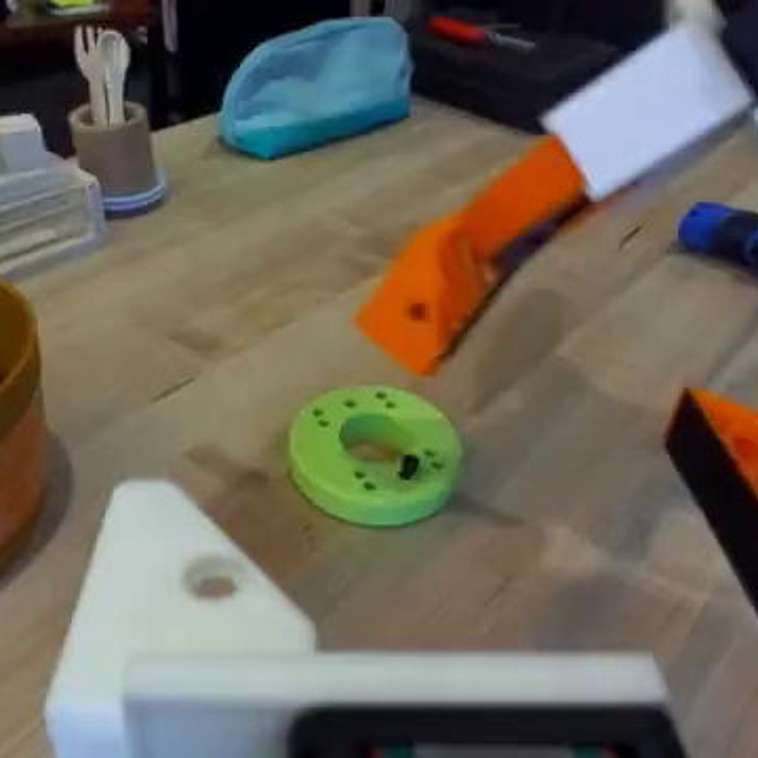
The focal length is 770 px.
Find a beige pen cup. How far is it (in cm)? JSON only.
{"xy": [112, 146], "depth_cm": 57.3}
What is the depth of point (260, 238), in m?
0.585
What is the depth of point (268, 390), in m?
0.446
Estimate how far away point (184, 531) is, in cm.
12.4
